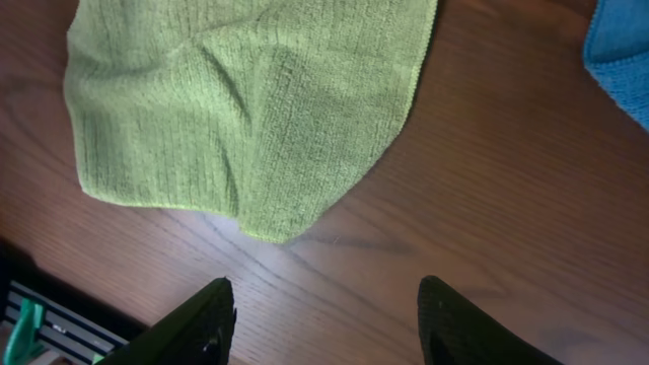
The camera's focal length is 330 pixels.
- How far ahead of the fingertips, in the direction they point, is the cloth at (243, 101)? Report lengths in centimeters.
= 19.5
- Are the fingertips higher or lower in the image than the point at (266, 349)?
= higher
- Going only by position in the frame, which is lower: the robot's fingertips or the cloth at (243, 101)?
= the robot's fingertips
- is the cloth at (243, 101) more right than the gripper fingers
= no
